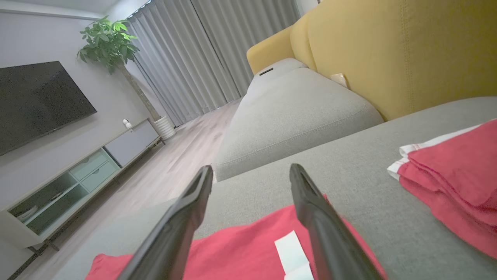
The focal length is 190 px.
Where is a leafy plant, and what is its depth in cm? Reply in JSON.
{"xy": [109, 43], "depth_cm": 267.8}
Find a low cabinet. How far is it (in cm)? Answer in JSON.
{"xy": [78, 171], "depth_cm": 185.4}
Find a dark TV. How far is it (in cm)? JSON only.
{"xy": [39, 101], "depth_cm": 190.5}
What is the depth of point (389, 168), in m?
0.24
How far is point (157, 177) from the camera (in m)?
1.92
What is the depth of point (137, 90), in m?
3.14
